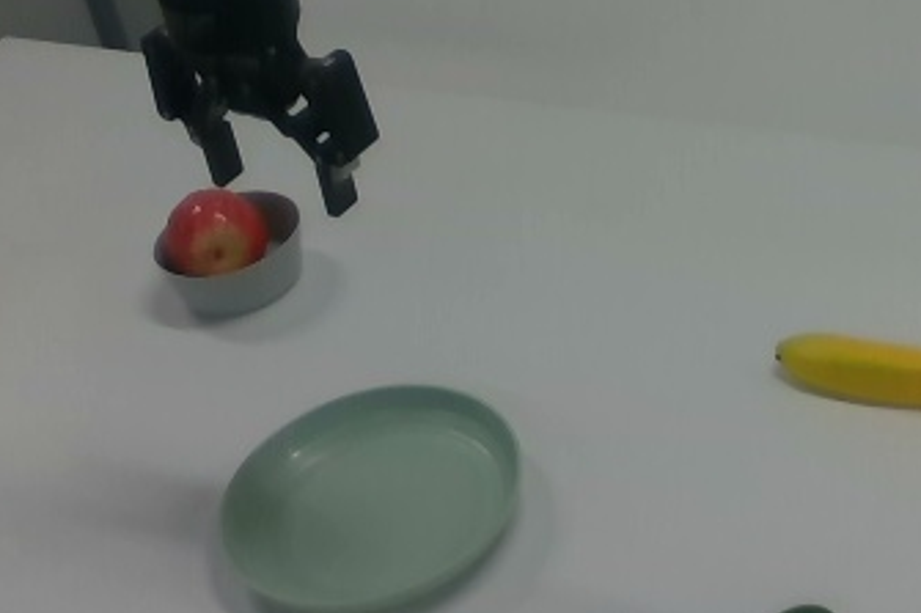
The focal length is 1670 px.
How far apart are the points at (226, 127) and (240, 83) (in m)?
0.084
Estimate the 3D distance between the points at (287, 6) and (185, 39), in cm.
5.8
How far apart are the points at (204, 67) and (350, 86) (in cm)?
9.5
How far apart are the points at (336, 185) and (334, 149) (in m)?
0.033
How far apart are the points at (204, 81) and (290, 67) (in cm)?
6.0
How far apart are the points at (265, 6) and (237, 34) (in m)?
0.021
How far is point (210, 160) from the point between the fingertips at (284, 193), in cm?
5.0
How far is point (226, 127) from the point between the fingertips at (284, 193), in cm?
5.5
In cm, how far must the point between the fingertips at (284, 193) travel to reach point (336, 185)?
5.8
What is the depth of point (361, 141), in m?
0.938
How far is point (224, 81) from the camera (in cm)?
95.3
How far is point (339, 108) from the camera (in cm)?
92.0
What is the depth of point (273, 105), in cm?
93.6
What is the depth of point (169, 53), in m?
0.981
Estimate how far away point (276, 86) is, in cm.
93.3
